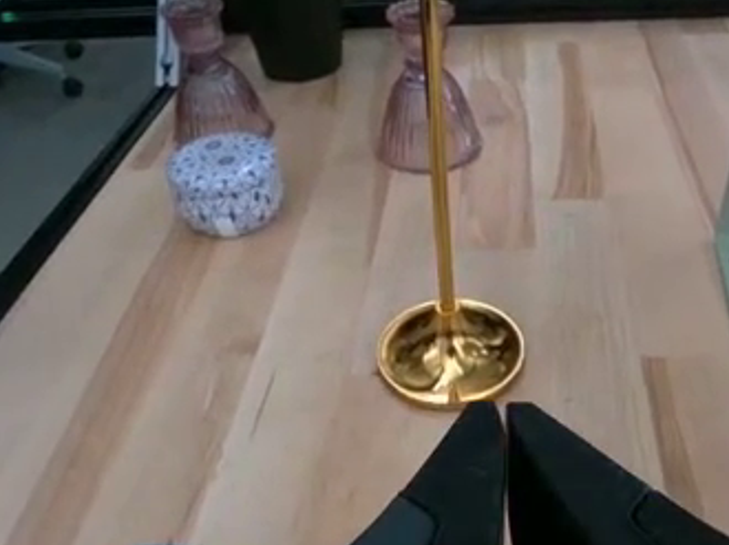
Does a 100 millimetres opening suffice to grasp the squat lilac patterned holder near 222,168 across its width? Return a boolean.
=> True
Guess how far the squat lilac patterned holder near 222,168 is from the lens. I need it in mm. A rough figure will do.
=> Roughly 390 millimetres from the viewpoint.
